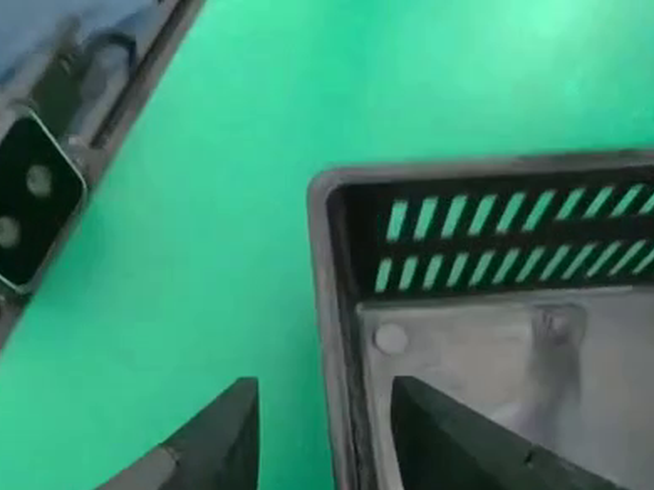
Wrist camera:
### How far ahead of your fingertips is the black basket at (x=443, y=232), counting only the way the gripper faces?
2.9 centimeters

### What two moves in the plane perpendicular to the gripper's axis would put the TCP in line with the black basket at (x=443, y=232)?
2.9 centimeters to the right, then 2.8 centimeters up

